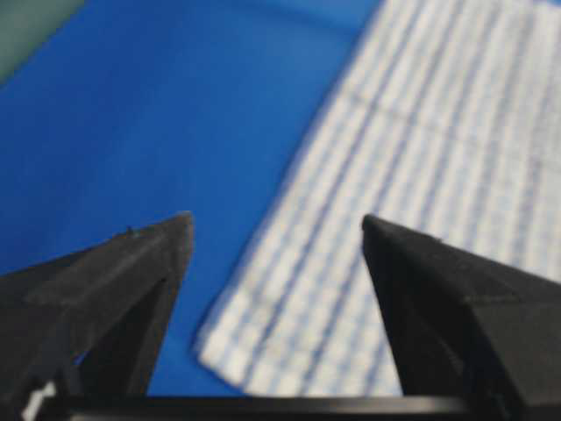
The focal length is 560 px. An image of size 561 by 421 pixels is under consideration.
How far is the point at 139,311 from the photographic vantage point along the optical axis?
138mm

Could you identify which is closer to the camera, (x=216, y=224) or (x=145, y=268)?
(x=145, y=268)

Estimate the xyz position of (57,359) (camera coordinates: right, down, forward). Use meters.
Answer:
(-0.034, 0.025, 0.090)

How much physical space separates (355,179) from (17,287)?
256 millimetres

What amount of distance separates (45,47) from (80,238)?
0.159 m

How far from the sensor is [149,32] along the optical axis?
400 millimetres

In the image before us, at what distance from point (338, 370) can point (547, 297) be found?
19.0 centimetres

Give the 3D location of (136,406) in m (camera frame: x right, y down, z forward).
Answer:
(-0.021, 0.031, 0.087)

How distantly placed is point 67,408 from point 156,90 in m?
0.302

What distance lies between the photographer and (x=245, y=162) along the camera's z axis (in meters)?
0.339

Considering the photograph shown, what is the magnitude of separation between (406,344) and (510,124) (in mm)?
279

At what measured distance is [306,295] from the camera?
294 millimetres

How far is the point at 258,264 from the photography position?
0.302m

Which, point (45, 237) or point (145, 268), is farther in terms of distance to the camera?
point (45, 237)

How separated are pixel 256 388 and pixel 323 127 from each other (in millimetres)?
170

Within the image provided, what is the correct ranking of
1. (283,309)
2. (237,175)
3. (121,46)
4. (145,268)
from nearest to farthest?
(145,268) → (283,309) → (237,175) → (121,46)

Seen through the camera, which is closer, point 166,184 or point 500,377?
point 500,377

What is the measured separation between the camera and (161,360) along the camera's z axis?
0.898 ft

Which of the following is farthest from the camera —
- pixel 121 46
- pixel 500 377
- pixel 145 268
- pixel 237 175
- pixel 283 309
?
pixel 121 46

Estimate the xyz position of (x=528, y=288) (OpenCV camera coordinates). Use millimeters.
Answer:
(46, 14, 99)

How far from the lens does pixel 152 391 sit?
26.6 centimetres

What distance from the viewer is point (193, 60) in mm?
386

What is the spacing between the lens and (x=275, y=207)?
0.322 metres
